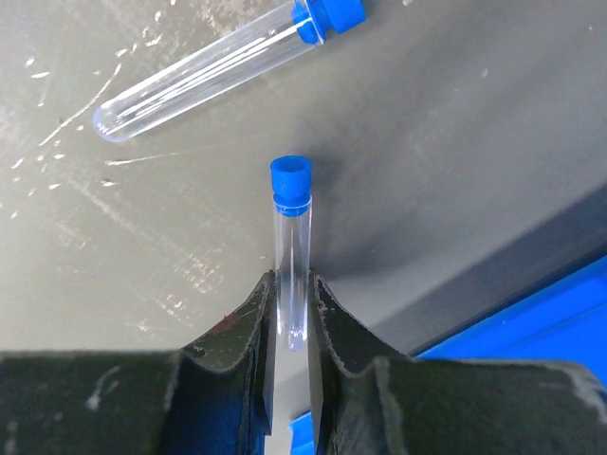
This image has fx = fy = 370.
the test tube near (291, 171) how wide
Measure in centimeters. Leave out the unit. 1.3
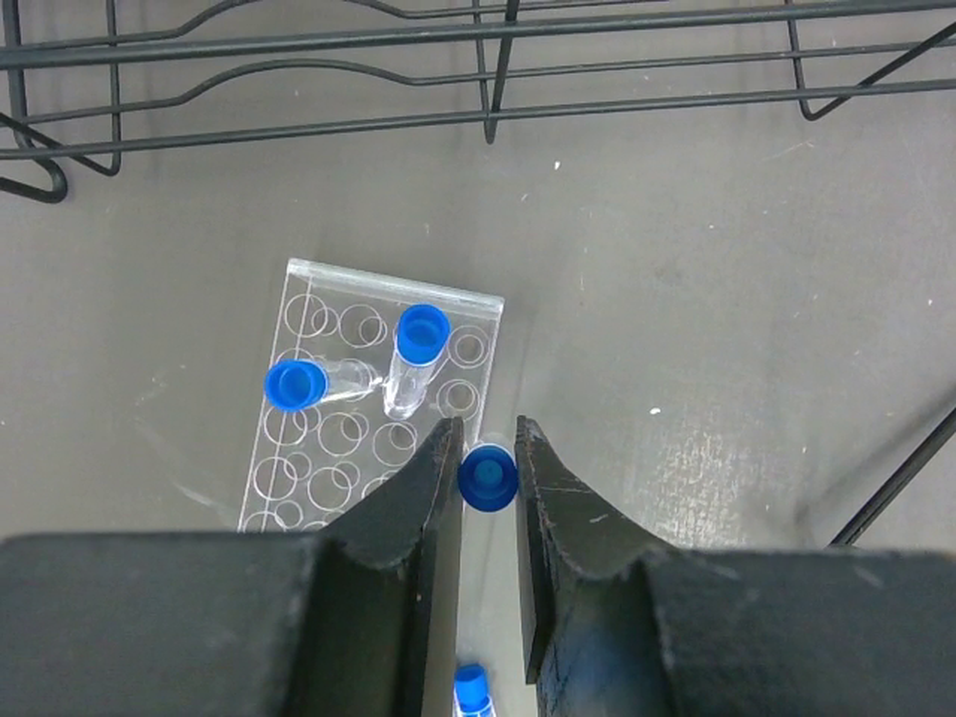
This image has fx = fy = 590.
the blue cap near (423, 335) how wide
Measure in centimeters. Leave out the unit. 1.3
